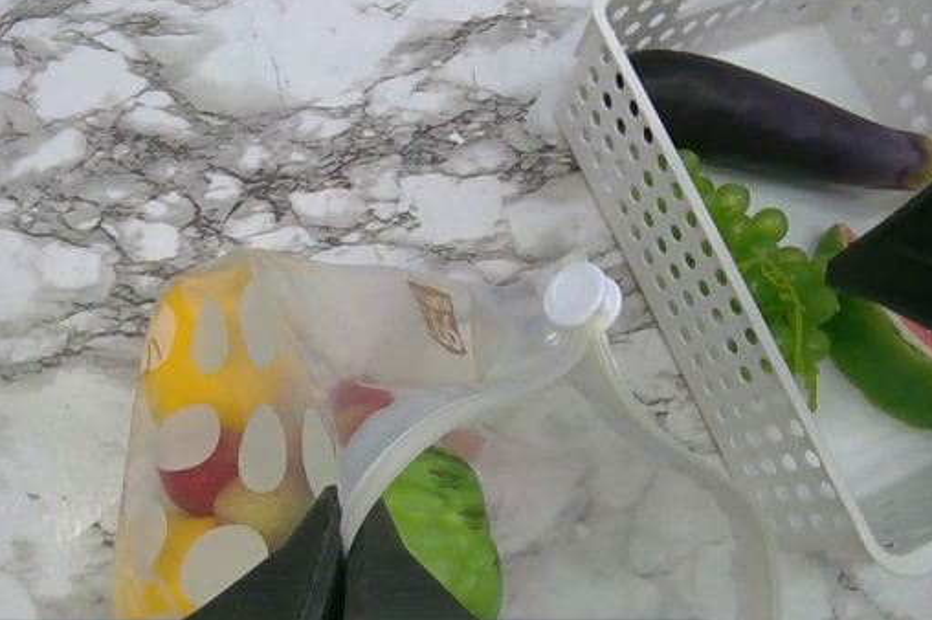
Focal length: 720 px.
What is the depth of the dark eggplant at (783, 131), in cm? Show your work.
Real size ~ 4.2 cm
Opposite edges: (771, 170), (797, 90)
Apparent size = sqrt((797 - 771)**2 + (170 - 90)**2) = 84 px
Depth = focal length * real size / apparent size = 720 * 4.2 / 84 = 36.0 cm
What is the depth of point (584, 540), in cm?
36.5
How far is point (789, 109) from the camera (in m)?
0.373
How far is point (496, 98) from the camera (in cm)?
40.5
